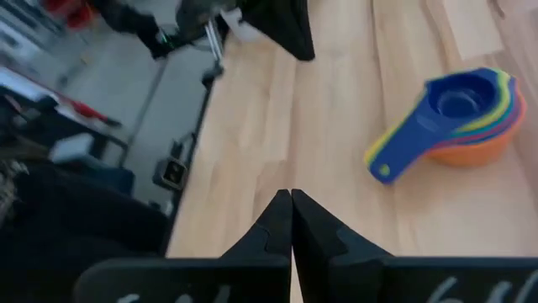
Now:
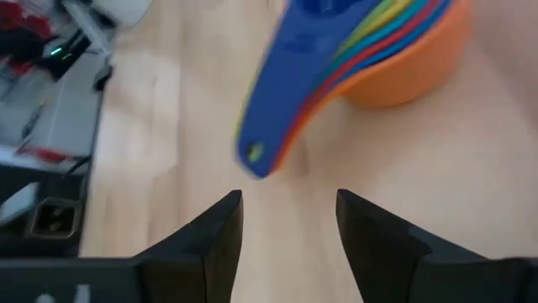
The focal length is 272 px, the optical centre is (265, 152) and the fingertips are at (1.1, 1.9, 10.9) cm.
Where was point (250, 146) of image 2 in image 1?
[381, 166]
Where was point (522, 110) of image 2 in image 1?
[528, 189]
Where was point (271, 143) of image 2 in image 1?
[395, 167]
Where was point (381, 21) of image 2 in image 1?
[472, 127]
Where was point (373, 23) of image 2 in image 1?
[468, 127]
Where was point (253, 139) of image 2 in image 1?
[384, 162]
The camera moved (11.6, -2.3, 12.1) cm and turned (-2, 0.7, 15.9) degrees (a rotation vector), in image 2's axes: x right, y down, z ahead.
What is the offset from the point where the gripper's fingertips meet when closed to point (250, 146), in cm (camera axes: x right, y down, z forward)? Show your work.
Same point in image 1: (381, 166)
Lens distortion: small
With the camera's turn undone = (381, 166) rotated by (2, -0.7, -15.9) degrees = (375, 125)
Disparity in x = 375 - 250 = 125 px
Pixels from centre = 375 - 265 = 110 px
Depth = (focal length * move right - pixels from centre * move ahead) / disparity = (272 * 11.6 - 110 * 12.1) / 125 = (3155.2 - 1331) / 125 = 1824.2 / 125 = 14.6 cm
Right of the camera = (x - centre x) * depth / focal length = (250 - 265) * 14.6 / 272 = -0.8 cm
Down from the camera = (y - centre y) * depth / focal length = (146 - 152) * 14.6 / 272 = -0.3 cm
From the fingertips = (right, down, depth) - fingertips = (-0.8, -0.3, 14.6) - (1.1, 1.9, 10.9) = (-1.9, -2.2, 3.7) cm
Between the fingers? no
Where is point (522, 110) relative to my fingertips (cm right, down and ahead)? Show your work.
Same point in image 1: (528, 189)
Lens distortion: small
With the camera's turn undone = (528, 189) rotated by (2, -0.7, -15.9) degrees = (521, 107)
Disparity in y = 107 - 110 = -3 px, too small to triangulate
Depth by eye ~ 12.8 cm
Right of the camera ~ 12.3 cm
Down from the camera ~ -2.0 cm
From the fingertips = (right, down, depth) - fingertips = (12.3, -2.0, 12.8) - (1.1, 1.9, 10.9) = (11.2, -3.9, 1.9) cm
Between the fingers? no
